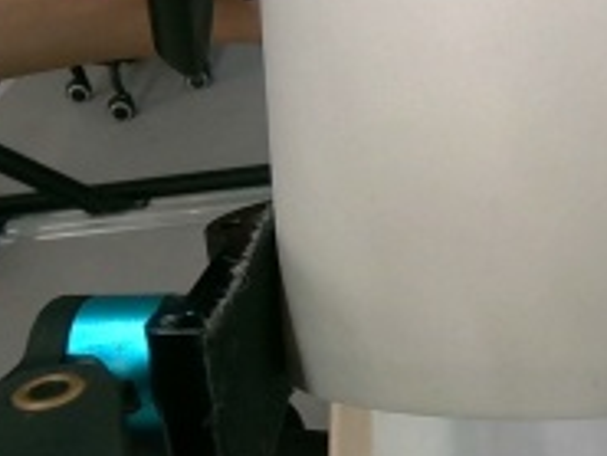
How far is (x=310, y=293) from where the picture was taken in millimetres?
91

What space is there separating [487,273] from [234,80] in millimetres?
2111

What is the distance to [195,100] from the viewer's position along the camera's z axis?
6.882 ft

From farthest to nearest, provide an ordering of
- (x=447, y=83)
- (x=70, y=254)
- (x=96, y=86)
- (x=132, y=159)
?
(x=96, y=86) > (x=132, y=159) > (x=70, y=254) > (x=447, y=83)

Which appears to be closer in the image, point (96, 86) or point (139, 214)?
point (139, 214)

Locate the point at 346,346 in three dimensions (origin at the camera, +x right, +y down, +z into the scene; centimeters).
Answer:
(0.5, 1.4, 8.7)

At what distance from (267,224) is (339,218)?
0.053 ft

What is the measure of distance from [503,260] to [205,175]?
1.64 metres

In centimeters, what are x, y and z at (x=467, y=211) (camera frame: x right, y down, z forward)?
(1.8, -0.2, 7.6)

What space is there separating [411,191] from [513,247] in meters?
0.01

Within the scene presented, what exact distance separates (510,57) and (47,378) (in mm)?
57

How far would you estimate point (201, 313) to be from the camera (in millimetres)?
78

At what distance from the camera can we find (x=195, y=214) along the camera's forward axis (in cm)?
165.1

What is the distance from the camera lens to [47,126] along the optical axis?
86.78 inches

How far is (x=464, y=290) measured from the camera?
7.8 centimetres

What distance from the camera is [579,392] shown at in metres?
0.08

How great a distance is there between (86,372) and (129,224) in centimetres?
165.0

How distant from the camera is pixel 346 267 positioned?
85 millimetres

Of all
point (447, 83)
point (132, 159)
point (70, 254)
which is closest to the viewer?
point (447, 83)

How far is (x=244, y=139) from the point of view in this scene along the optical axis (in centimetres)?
185.9

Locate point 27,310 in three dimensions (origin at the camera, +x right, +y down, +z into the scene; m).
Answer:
(-0.543, 0.170, 1.548)

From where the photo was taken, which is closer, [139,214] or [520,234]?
[520,234]

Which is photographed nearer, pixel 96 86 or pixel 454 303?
pixel 454 303
